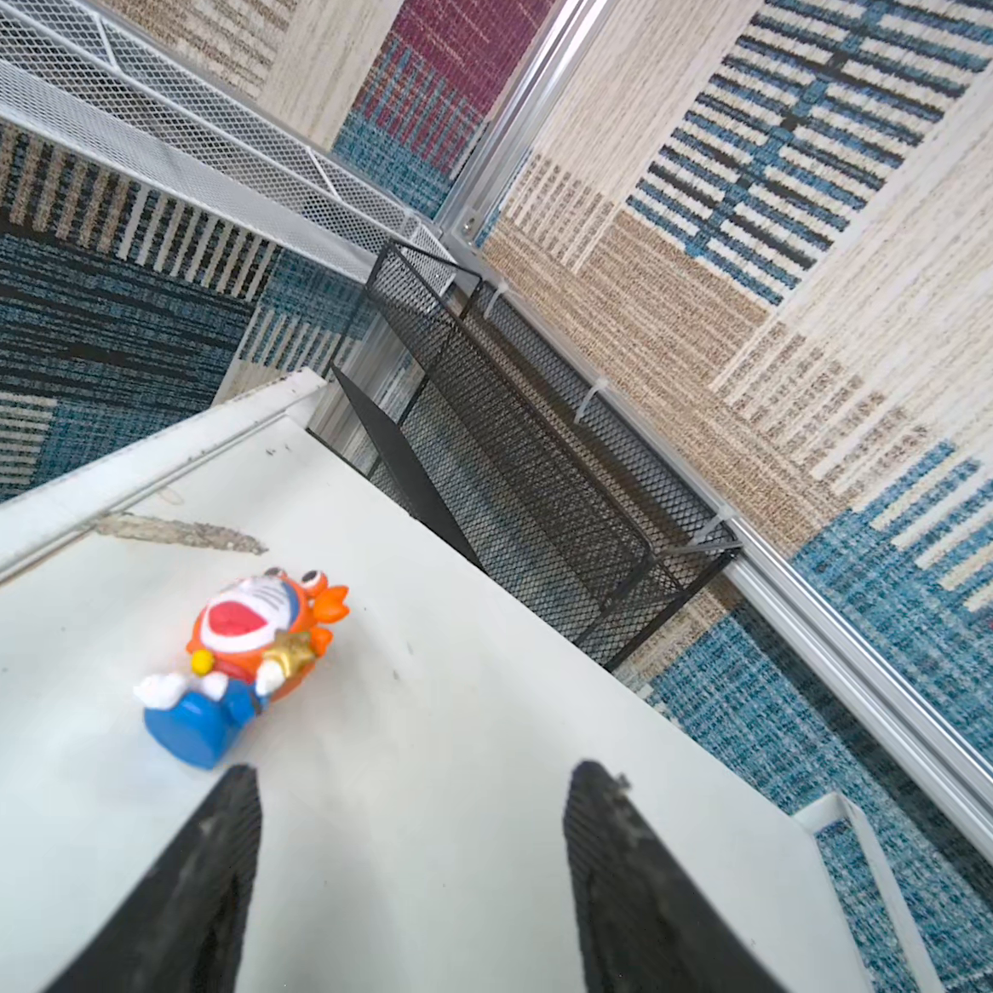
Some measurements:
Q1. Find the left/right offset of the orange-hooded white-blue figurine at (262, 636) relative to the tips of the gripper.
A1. left 3.2cm

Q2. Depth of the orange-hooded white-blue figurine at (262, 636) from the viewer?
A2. approx. 12.7cm

